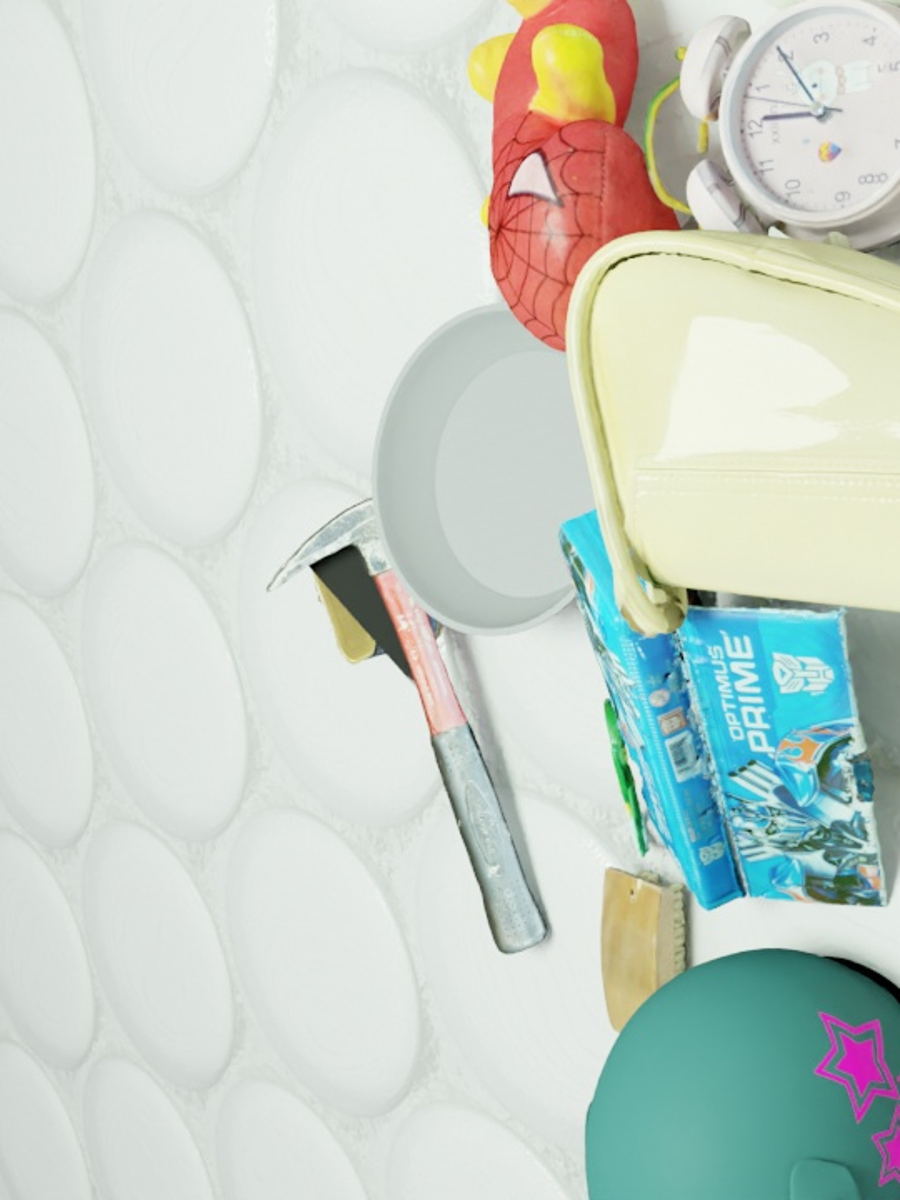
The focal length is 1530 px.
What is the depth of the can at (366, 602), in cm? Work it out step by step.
Edge pixels: (350, 545), (405, 675)
True size across the line of sight ≈ 9.9 cm
Apparent size = √((405 - 350)² + (675 - 545)²) = 141 px
Distance = focal length · true size / apparent size = 1530 · 9.9 / 141 = 107.4 cm
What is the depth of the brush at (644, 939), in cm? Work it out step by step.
Edge pixels: (618, 868), (618, 1030)
True size across the line of sight ≈ 10.3 cm
Apparent size = 1030 - 868 = 162 px
Distance = focal length · true size / apparent size = 1530 · 10.3 / 162 = 97.3 cm
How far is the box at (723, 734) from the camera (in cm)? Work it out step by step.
Edge pixels: (592, 512), (718, 906)
True size across the line of sight ≈ 21.9 cm
Apparent size = √((718 - 592)² + (906 - 512)²) = 414 px
Distance = focal length · true size / apparent size = 1530 · 21.9 / 414 = 80.9 cm
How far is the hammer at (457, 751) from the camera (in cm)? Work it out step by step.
Edge pixels: (313, 533), (523, 952)
True size across the line of sight ≈ 31.6 cm
Apparent size = √((523 - 313)² + (952 - 533)²) = 469 px
Distance = focal length · true size / apparent size = 1530 · 31.6 / 469 = 103.1 cm
